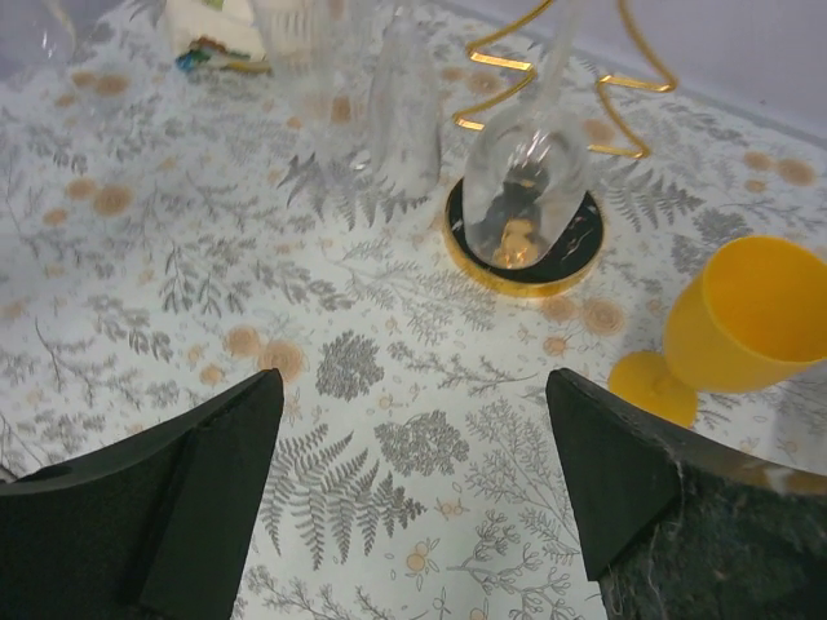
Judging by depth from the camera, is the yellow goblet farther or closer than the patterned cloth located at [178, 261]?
closer
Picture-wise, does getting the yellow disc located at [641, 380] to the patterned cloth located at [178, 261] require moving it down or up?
up
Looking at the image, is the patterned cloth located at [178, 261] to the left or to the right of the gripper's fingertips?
left
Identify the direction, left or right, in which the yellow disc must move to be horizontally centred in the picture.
left
